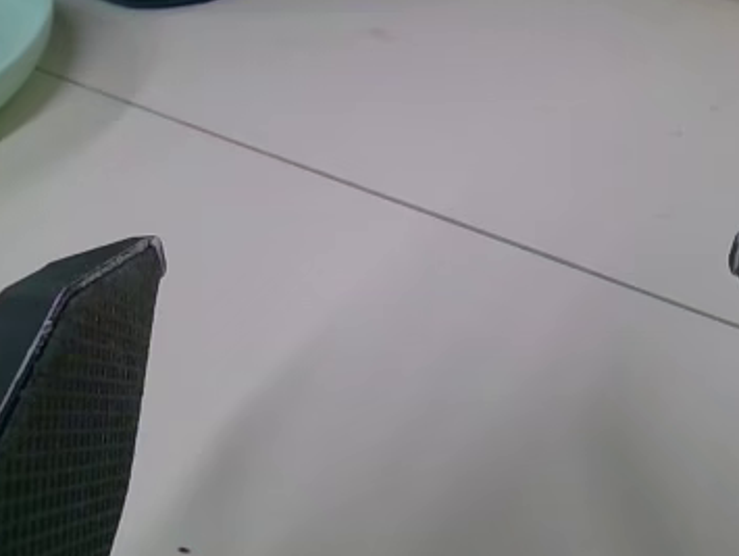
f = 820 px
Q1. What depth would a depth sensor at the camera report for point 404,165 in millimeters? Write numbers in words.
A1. two hundred fifty-four millimetres

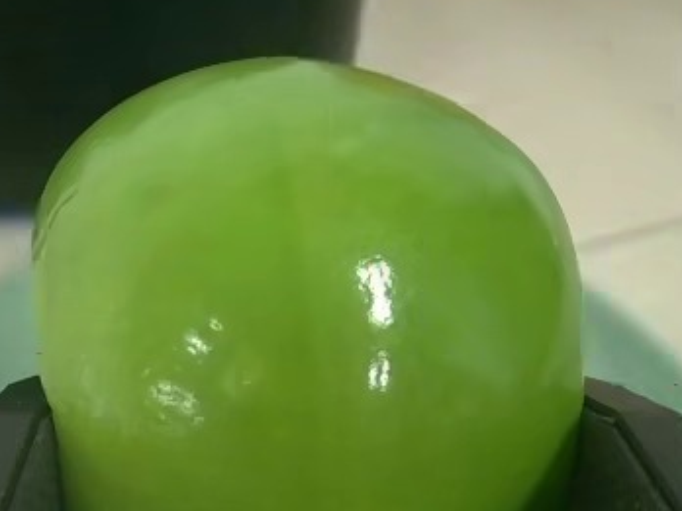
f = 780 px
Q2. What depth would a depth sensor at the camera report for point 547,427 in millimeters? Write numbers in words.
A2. seventy-nine millimetres

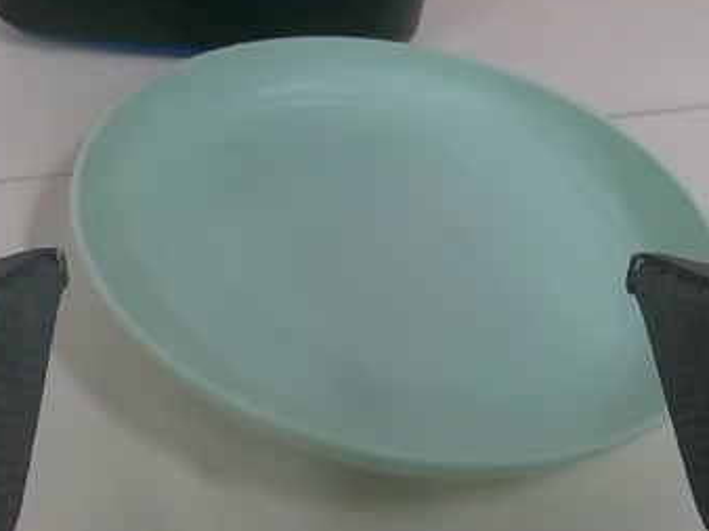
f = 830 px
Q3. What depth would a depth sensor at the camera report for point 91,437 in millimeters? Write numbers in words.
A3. one hundred eighty-eight millimetres

